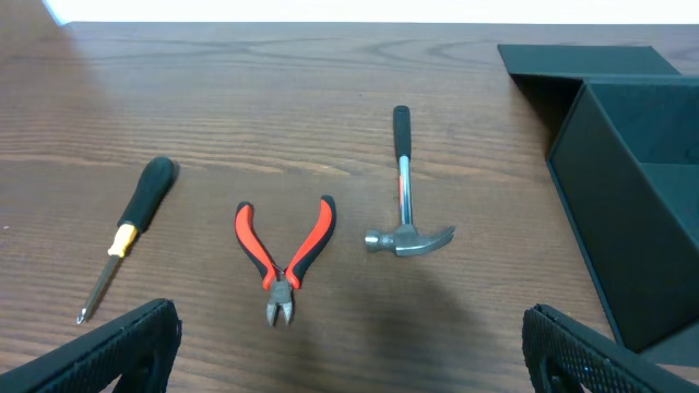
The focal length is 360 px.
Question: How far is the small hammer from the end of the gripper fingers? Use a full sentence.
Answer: The straight-line distance between the gripper tips and the small hammer is 165 millimetres.

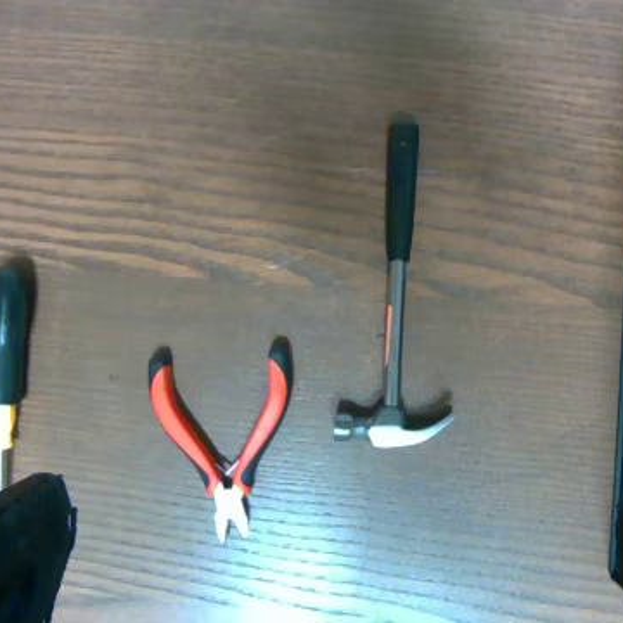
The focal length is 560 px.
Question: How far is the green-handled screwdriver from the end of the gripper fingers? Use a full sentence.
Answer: The straight-line distance between the gripper tips and the green-handled screwdriver is 281 millimetres.

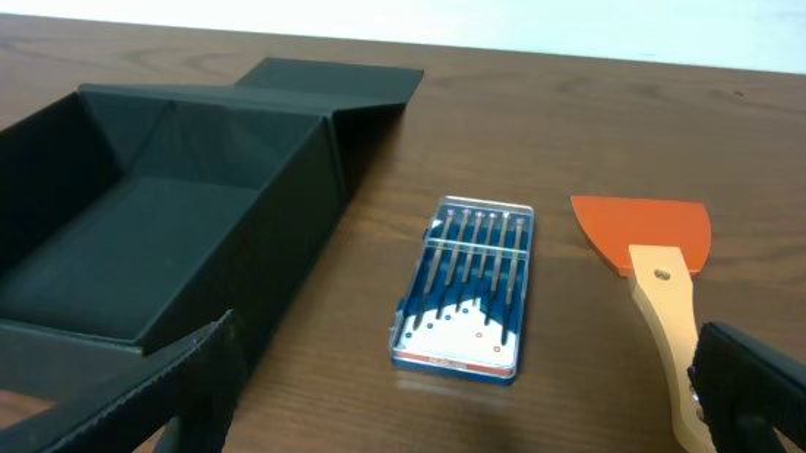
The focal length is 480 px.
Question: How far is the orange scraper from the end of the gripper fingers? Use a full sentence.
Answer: The straight-line distance between the gripper tips and the orange scraper is 276 millimetres.

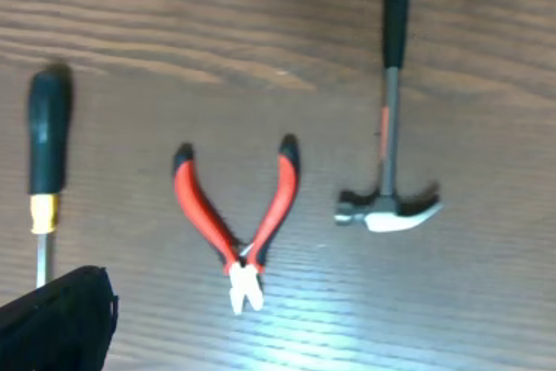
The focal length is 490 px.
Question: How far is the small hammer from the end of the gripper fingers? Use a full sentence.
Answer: The straight-line distance between the gripper tips and the small hammer is 210 millimetres.

